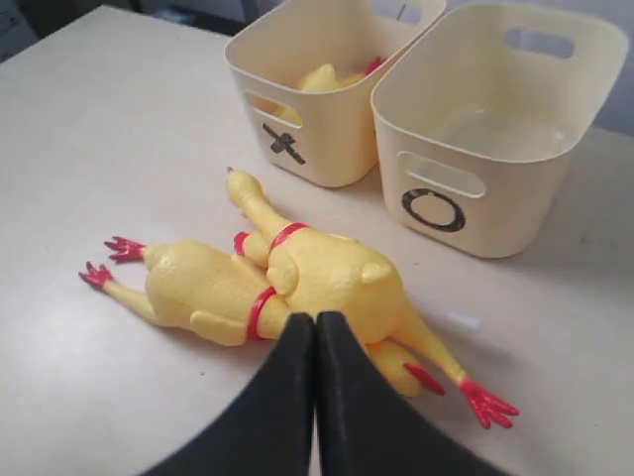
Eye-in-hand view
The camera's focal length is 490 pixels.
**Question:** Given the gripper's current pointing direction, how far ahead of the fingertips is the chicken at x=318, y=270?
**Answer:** About 240 millimeters.

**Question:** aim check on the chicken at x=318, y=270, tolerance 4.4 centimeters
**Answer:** no

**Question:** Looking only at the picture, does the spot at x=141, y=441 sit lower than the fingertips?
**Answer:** Yes.

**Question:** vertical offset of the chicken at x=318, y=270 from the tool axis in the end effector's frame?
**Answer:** Down 99 millimeters.

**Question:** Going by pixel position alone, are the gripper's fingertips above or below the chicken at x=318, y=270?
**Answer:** Below.

